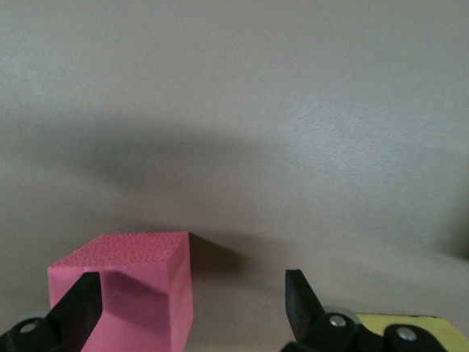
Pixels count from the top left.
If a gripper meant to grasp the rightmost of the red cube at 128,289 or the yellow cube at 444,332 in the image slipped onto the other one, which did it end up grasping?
the red cube
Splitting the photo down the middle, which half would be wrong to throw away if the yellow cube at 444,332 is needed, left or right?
right
